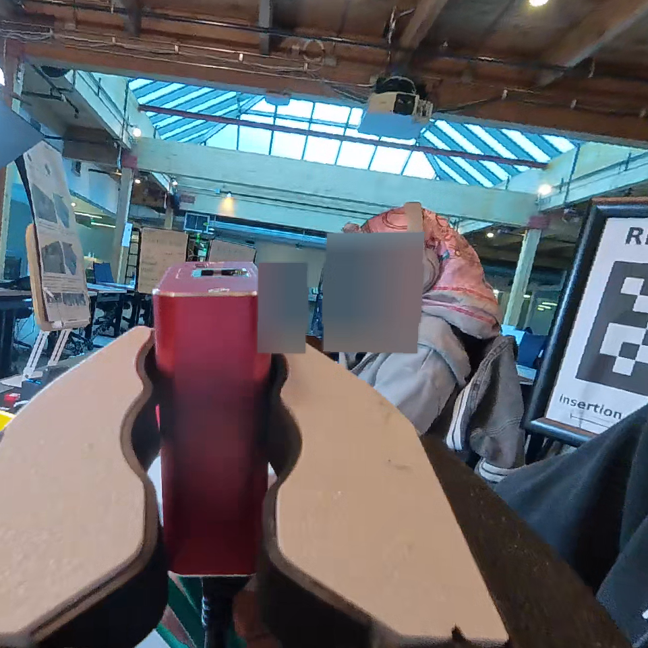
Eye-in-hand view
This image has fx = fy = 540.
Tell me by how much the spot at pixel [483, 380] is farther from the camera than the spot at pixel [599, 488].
Approximately 680 mm
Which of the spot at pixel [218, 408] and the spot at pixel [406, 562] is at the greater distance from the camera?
The spot at pixel [218, 408]
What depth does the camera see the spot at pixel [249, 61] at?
Approximately 5151 mm
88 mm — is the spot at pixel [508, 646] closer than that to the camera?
Yes
